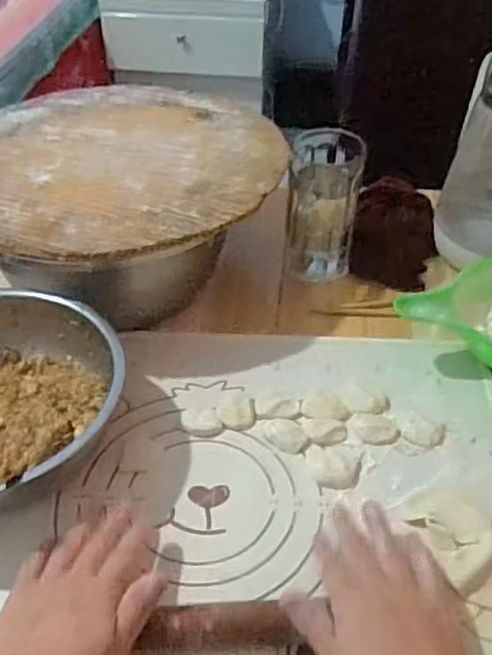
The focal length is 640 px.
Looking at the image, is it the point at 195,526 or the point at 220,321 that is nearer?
the point at 195,526

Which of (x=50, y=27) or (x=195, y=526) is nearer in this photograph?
(x=195, y=526)

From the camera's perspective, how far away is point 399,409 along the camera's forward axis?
590 mm

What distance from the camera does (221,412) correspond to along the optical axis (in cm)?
57.1

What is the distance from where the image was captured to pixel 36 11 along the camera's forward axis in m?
1.588

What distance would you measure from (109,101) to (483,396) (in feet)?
1.777

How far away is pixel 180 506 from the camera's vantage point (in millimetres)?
501

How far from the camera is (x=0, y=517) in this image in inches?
19.16

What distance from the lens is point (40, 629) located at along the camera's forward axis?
14.31 inches

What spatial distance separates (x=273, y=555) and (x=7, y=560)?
0.204 m

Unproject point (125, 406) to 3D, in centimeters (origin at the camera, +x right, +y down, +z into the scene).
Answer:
(-11.2, 7.5, 58.4)

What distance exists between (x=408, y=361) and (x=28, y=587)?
16.13 inches

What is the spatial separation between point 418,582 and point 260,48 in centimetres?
159.9

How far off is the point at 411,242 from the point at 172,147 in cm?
28.7

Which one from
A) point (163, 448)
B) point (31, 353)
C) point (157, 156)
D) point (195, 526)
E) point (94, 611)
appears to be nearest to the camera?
point (94, 611)

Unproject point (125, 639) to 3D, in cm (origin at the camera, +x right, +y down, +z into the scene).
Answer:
(-7.5, 19.5, 37.5)

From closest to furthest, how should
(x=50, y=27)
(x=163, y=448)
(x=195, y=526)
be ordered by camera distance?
(x=195, y=526), (x=163, y=448), (x=50, y=27)

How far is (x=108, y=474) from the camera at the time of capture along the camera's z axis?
0.519 m

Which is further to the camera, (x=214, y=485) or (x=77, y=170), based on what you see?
(x=77, y=170)

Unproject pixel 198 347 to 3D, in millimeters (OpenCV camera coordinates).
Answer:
(-49, 23, 651)

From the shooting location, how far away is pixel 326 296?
0.705m

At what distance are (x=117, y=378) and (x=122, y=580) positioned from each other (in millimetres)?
160

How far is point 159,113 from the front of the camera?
2.494 feet
